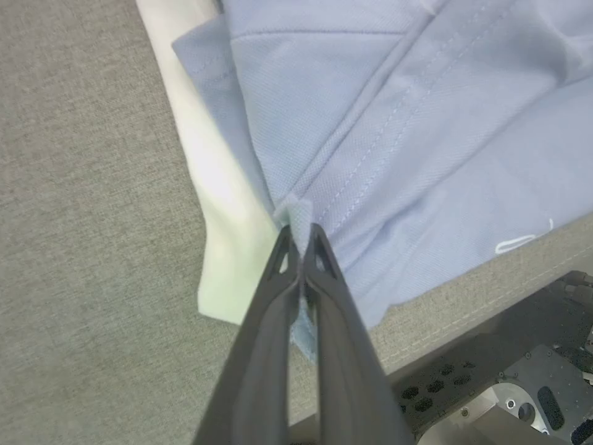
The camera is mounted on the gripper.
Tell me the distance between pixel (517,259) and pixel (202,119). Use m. I'd say 0.181 meters.
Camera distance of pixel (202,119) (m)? About 0.127 meters from the camera.
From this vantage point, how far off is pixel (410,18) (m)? Estimated at 0.128 meters.
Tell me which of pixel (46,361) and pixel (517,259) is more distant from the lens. pixel (517,259)
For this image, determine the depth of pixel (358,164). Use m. Looks like 0.124 meters.
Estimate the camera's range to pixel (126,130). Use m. Around 0.125 meters.
